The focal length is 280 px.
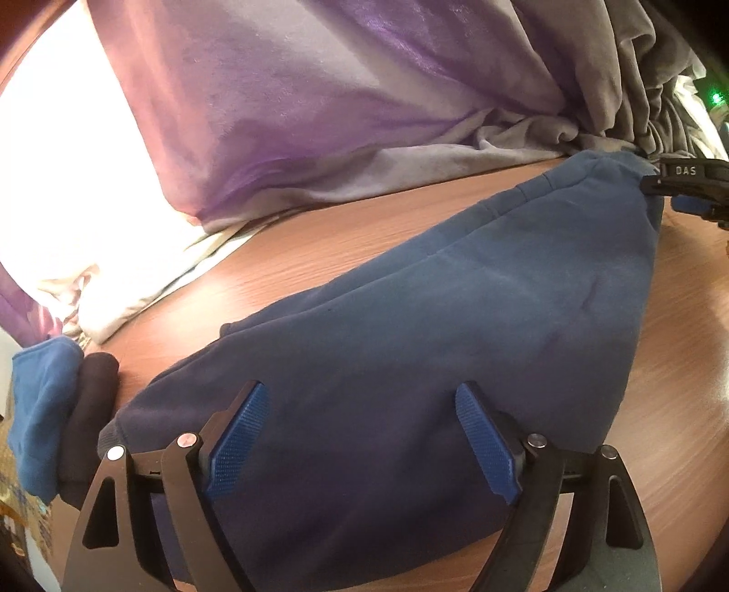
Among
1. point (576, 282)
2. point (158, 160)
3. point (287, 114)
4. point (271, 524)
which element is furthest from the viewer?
point (158, 160)

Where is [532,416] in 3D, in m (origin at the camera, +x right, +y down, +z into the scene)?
(0.069, 0.044, 0.092)

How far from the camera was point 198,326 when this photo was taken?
24.6 cm

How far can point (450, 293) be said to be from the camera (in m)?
0.143

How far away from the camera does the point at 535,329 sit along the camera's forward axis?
116 mm

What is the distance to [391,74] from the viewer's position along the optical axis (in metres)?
0.207

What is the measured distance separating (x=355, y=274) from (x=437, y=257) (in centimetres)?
5.1

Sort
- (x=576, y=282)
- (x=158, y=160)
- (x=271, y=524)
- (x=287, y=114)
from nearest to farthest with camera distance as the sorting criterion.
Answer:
(x=271, y=524)
(x=576, y=282)
(x=287, y=114)
(x=158, y=160)

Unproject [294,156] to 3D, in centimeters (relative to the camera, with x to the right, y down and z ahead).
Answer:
(-7.4, -16.8, 27.1)

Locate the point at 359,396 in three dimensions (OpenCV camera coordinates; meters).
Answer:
(-0.001, 0.040, 0.122)

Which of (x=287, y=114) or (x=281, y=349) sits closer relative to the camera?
(x=281, y=349)

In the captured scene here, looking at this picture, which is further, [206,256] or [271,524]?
[206,256]

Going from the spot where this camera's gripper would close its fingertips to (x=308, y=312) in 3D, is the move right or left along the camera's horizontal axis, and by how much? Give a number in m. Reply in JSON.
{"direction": "left", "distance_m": 0.029}

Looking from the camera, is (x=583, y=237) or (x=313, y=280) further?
(x=313, y=280)

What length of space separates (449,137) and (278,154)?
0.196m

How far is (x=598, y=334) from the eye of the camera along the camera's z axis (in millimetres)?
101

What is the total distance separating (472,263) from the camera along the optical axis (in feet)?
0.507

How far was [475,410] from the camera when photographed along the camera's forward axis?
3.61 inches

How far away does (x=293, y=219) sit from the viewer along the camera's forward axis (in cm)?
32.0

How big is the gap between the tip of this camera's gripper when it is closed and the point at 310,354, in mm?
29

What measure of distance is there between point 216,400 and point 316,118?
254 millimetres

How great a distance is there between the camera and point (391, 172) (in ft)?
0.898

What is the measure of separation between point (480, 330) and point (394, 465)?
0.239ft

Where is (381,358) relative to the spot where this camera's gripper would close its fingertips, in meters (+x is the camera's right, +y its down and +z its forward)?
(0.010, -0.011, 0.000)

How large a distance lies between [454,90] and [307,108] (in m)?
0.175

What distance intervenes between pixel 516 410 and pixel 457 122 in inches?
12.68

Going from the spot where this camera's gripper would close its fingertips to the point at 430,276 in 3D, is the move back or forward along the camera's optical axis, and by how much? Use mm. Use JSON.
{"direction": "forward", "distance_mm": 25}
